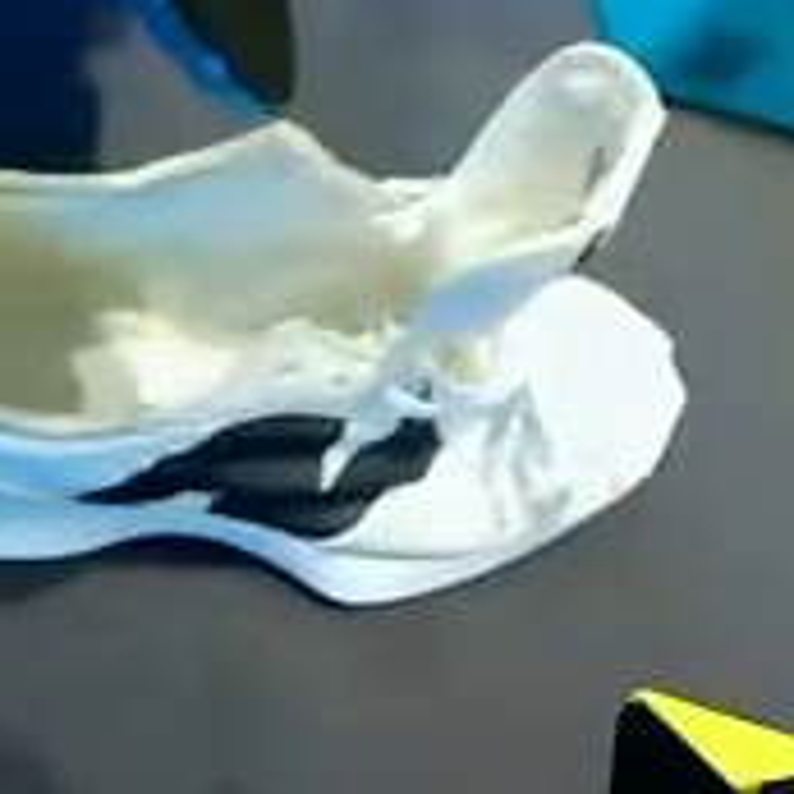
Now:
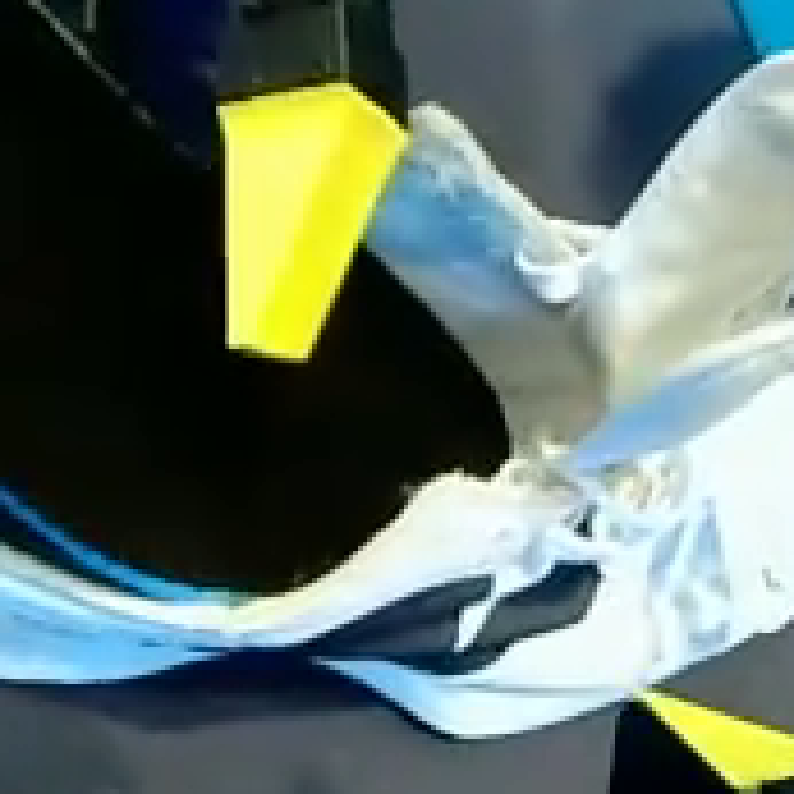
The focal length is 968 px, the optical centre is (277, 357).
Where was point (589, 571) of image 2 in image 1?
[429, 432]
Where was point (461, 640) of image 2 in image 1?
[324, 481]
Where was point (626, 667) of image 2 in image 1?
[479, 531]
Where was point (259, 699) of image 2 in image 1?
[186, 575]
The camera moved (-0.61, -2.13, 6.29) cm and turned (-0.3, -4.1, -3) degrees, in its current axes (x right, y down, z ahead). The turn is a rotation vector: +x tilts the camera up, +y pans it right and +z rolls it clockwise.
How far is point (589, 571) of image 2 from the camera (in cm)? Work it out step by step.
In image 1: (429, 432)
Lens distortion: too large to triangulate
Depth ≈ 19.6 cm
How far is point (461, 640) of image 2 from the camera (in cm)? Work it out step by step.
In image 1: (324, 481)
Lens distortion: too large to triangulate
Depth ≈ 19.1 cm
